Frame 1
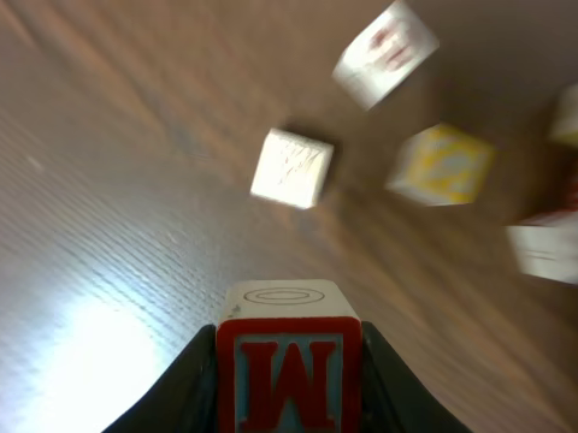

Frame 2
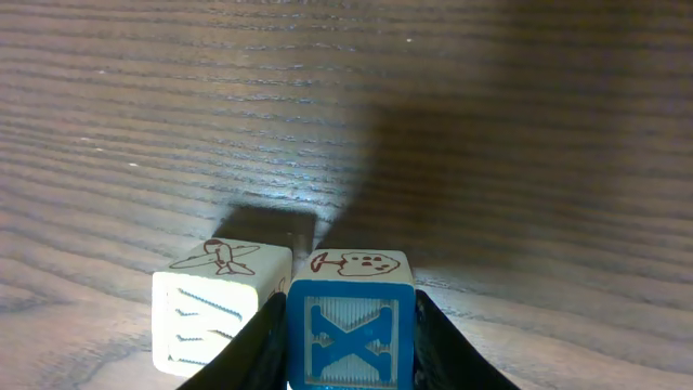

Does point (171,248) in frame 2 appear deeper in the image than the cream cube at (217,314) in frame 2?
Yes
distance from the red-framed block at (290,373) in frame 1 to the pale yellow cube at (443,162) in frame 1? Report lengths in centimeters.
My estimate is 13.5cm.
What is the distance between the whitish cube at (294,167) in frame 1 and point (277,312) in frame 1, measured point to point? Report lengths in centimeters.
approx 10.0cm
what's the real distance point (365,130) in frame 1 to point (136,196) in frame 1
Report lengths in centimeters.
Roughly 12.4cm in a straight line.
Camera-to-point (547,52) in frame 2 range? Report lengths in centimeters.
Roughly 9.5cm from the viewpoint.
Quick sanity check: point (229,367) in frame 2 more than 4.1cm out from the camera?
Yes
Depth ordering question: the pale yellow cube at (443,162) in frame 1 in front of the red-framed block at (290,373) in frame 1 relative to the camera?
No
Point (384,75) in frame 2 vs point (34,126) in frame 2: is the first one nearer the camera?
Yes
